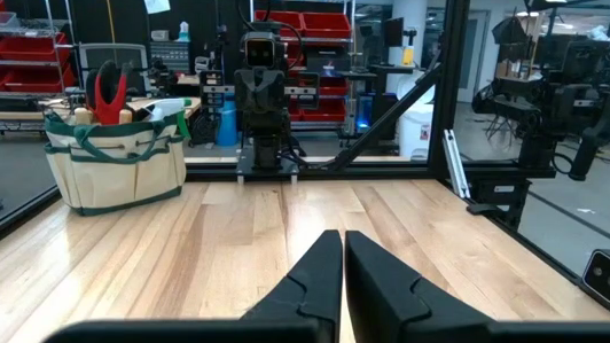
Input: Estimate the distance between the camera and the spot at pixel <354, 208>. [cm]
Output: ~63.5 cm
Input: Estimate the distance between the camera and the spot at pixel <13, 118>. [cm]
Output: ~185.4 cm
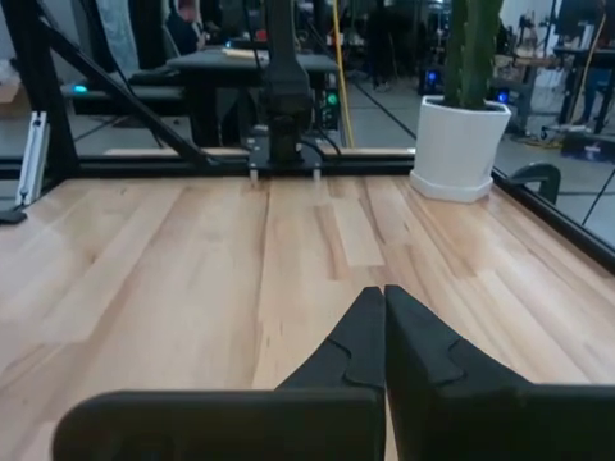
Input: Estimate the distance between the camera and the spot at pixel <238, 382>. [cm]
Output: ~31.4 cm
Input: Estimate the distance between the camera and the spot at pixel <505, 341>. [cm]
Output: ~34.2 cm
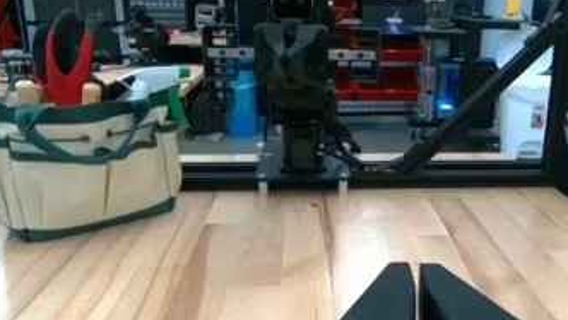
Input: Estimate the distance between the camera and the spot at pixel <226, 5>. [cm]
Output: ~456.2 cm
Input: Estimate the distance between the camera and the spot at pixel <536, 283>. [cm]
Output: ~48.4 cm
